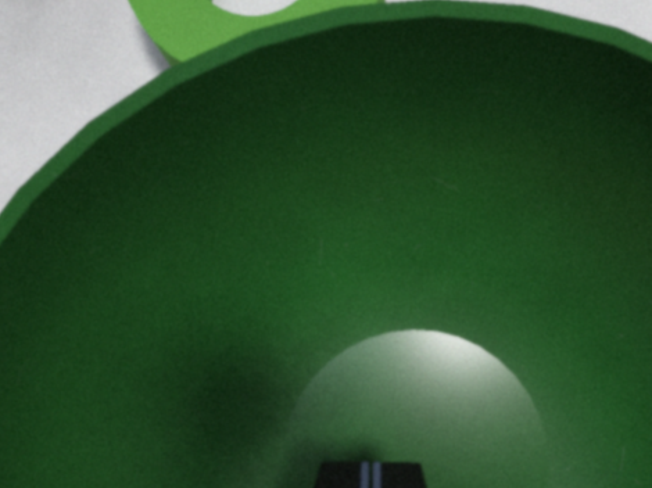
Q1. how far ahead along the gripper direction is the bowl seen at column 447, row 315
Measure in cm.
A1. 4.4 centimeters.

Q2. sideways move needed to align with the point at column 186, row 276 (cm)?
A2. 4.0 centimeters left.

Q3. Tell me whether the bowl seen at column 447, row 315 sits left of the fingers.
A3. No.

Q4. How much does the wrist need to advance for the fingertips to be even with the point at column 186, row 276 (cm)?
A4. 3.1 centimeters.

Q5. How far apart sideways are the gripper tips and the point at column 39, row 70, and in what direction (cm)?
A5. 9.1 centimeters left.

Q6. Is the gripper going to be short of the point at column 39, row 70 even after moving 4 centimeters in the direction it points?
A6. Yes.

